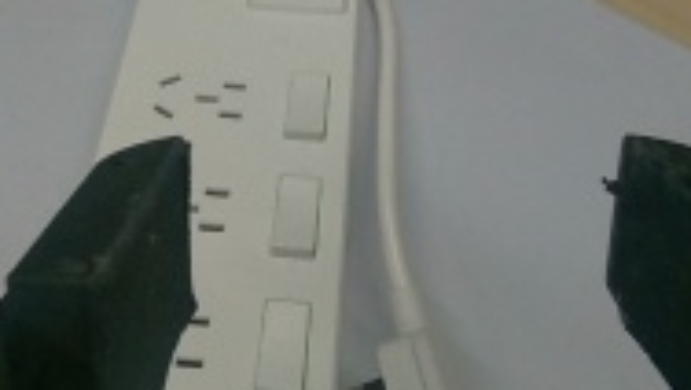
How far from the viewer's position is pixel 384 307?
0.267 metres

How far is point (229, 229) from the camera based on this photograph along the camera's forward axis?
255 millimetres

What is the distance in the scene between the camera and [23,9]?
0.330 m

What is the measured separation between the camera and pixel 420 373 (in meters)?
0.224

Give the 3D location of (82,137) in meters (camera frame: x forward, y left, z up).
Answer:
(0.298, 0.099, 0.022)

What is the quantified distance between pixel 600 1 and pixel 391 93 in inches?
5.43

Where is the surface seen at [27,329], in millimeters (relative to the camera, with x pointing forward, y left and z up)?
(70, 28, -12)

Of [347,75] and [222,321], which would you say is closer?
[222,321]

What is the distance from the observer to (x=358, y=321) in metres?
0.264

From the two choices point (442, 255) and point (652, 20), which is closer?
point (442, 255)

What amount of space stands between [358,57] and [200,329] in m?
0.137

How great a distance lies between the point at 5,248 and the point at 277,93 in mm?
108

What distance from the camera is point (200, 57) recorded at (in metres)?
0.290

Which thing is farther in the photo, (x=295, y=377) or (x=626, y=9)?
(x=626, y=9)

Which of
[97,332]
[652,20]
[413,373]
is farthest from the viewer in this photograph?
[652,20]

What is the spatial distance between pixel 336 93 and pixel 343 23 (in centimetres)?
3.4

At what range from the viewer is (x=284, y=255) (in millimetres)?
250

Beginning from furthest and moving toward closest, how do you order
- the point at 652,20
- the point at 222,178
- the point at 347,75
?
1. the point at 652,20
2. the point at 347,75
3. the point at 222,178

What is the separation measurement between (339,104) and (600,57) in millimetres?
121

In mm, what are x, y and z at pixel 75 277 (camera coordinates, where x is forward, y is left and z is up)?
(69, 23, -7)

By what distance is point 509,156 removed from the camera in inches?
11.94

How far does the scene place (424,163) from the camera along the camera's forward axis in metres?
0.299

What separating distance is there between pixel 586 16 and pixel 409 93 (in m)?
0.090
